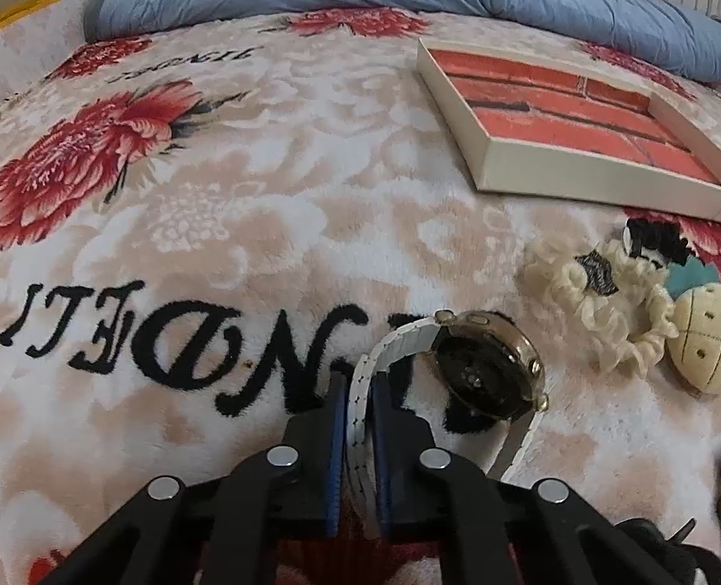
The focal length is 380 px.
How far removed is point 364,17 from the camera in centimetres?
53.9

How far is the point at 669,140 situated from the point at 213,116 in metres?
0.488

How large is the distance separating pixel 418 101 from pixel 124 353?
282 mm

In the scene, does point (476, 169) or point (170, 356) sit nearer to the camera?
point (170, 356)

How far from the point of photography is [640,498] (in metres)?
0.103

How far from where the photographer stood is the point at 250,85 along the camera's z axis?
330 mm

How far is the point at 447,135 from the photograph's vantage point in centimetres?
25.2

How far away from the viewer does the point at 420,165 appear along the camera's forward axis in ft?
0.749

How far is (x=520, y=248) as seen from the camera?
18.8 centimetres

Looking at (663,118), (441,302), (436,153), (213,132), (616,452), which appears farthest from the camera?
(663,118)

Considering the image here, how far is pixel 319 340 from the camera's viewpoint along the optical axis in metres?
0.152

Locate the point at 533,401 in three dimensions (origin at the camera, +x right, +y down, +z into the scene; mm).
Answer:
(55, 35, 110)

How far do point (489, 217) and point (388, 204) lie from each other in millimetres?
56

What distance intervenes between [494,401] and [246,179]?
0.186 meters

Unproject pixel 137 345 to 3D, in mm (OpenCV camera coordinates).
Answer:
(-94, 23, 141)

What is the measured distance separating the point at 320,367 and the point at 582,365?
111mm

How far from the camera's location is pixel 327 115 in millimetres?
276

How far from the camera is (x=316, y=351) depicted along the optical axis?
149 mm

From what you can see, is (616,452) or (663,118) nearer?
(616,452)

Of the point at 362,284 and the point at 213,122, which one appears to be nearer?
the point at 362,284

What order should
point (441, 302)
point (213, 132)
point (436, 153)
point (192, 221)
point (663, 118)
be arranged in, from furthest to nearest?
point (663, 118), point (213, 132), point (436, 153), point (192, 221), point (441, 302)

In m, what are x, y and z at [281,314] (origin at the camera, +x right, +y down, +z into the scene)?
(-0.033, 0.009, 0.160)

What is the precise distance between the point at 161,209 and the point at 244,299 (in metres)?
0.094
